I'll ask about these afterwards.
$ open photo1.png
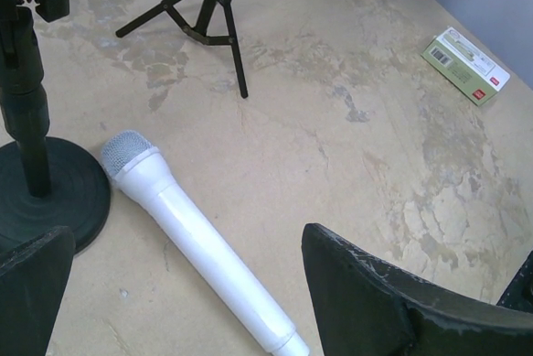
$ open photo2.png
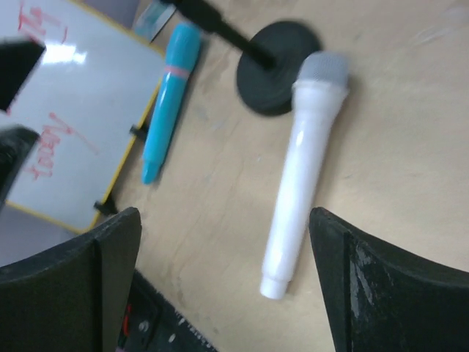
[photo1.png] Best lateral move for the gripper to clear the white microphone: right.
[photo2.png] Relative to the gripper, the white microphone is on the right.
